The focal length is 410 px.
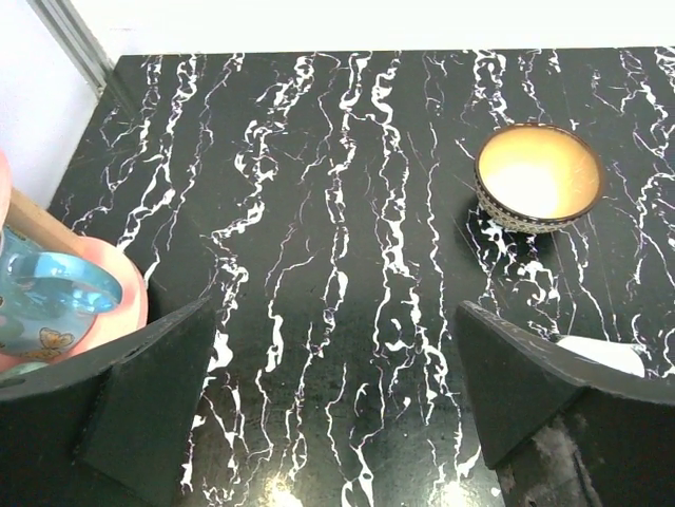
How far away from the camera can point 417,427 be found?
1.092 feet

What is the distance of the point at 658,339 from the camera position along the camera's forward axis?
1.143 ft

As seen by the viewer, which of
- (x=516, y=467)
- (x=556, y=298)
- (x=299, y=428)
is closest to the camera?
(x=516, y=467)

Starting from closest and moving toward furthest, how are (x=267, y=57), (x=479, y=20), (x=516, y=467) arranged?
(x=516, y=467)
(x=479, y=20)
(x=267, y=57)

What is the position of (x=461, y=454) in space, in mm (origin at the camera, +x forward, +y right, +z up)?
(321, 96, -155)

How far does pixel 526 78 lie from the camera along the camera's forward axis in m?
0.501

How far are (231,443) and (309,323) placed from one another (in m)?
0.119

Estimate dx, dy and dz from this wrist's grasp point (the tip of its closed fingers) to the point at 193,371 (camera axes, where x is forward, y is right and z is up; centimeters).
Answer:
(-2.3, -4.3, -1.6)

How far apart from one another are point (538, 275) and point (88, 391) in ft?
1.273

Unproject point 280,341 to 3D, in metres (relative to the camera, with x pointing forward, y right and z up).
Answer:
(0.375, -0.054, -0.077)

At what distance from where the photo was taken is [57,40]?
52.3 cm

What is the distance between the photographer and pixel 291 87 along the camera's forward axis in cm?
52.6

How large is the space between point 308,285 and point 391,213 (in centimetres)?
11.5

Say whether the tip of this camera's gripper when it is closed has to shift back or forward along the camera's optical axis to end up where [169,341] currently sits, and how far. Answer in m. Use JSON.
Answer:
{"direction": "back", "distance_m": 0.041}

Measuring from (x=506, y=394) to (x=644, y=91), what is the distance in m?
0.539

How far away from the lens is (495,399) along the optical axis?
0.367 ft

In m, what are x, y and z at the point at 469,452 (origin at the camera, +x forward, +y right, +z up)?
(0.321, 0.103, -0.154)

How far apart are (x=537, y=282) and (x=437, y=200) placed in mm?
127

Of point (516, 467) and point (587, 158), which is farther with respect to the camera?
point (587, 158)

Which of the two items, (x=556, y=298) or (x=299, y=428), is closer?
(x=299, y=428)

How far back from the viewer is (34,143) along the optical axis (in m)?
0.493

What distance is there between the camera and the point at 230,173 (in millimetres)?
469

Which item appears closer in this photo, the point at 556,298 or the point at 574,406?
the point at 574,406

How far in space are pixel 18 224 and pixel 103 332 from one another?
0.363 feet

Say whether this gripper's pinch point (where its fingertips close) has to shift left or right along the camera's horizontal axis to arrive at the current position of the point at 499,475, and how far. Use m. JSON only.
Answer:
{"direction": "right", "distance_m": 0.045}

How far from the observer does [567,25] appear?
0.497 metres

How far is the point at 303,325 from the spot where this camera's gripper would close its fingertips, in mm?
237
